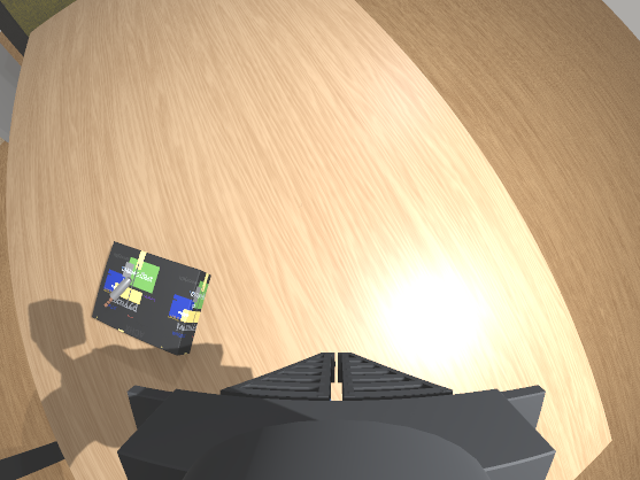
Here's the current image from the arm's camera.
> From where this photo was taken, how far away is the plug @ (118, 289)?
11.0 in.
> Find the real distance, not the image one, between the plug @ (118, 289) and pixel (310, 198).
8.7 in.
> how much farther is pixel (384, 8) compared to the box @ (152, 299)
54.9 in.
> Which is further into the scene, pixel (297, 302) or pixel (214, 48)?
Pixel (214, 48).
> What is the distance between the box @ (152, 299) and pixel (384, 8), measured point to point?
84.3 in.
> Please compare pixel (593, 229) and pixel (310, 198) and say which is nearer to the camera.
Pixel (310, 198).
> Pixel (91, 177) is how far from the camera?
14.1 in.
